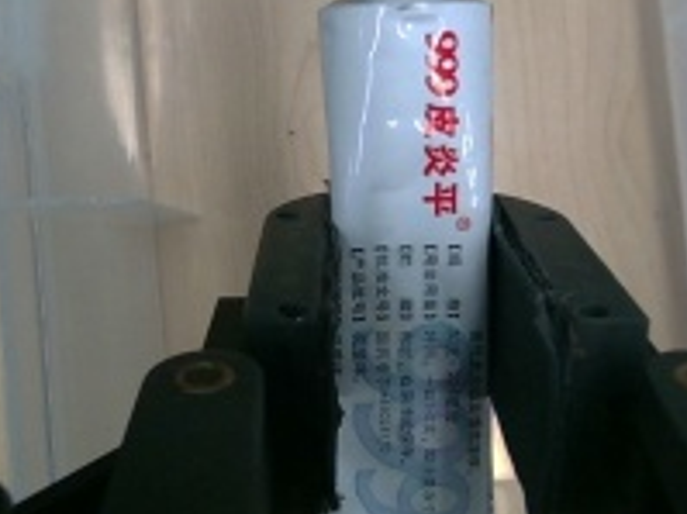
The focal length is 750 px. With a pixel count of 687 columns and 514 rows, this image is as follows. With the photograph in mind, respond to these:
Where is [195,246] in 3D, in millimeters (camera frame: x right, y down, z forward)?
(-47, -4, 239)

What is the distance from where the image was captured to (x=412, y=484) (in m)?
0.094

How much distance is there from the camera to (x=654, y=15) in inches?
9.51

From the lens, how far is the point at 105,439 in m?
0.242

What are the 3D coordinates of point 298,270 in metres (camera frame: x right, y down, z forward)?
(-0.005, 0.001, 0.083)

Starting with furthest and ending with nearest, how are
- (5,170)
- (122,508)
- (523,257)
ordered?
(5,170), (523,257), (122,508)

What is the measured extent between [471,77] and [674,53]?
0.604 feet

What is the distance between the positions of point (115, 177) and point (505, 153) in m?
0.125

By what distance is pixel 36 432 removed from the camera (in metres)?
0.241

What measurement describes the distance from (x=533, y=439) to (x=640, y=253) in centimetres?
18.1

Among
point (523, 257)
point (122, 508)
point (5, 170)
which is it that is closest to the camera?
point (122, 508)

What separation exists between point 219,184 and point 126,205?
30mm

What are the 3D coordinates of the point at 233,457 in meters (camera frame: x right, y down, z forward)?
(-0.009, 0.016, 0.061)

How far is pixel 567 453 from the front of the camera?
7.5 cm

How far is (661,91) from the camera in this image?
0.242 metres

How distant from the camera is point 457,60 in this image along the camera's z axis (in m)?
0.089

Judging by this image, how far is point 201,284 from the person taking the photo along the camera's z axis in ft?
0.786

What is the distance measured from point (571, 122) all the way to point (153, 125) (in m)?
0.135

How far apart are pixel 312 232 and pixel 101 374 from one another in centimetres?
17.0

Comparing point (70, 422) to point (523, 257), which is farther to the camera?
point (70, 422)

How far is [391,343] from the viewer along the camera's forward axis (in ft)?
0.307

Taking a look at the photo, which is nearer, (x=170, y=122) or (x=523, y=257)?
(x=523, y=257)

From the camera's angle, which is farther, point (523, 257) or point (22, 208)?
point (22, 208)
